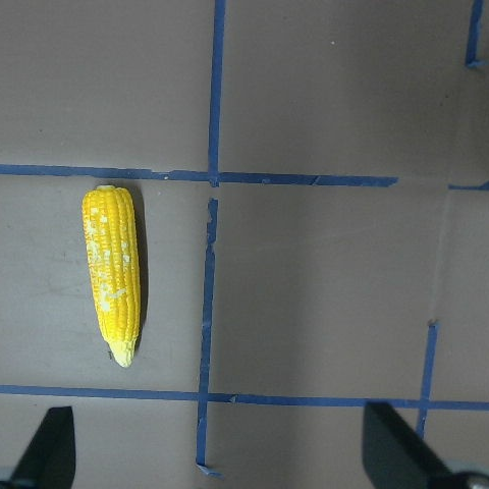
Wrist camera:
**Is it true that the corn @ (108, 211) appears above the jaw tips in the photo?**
yes

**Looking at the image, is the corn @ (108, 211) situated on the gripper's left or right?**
left

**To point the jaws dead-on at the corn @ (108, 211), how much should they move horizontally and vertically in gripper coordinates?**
78 millimetres to the left, 58 millimetres up

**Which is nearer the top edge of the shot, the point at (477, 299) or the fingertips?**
the point at (477, 299)

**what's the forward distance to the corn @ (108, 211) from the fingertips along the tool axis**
281 millimetres

